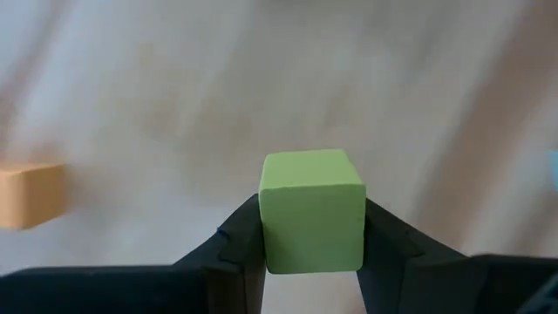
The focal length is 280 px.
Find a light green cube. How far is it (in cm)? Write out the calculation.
Pixel: (311, 209)
Edge pixels: (260, 214), (364, 208)
Size in pixels = √((364 - 260)² + (214 - 208)²) = 104 px
True size ≈ 3.0 cm
Distance = focal length × true size / size in pixels = 280 × 3.0 / 104 = 8.1 cm
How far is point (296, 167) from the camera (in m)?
0.09
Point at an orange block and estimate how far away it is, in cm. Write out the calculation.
Pixel: (31, 194)
Edge pixels: (33, 164), (33, 226)
Size in pixels = 226 - 164 = 62 px
True size ≈ 3.2 cm
Distance = focal length × true size / size in pixels = 280 × 3.2 / 62 = 14.5 cm
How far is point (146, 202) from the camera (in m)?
0.17
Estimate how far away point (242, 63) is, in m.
0.16
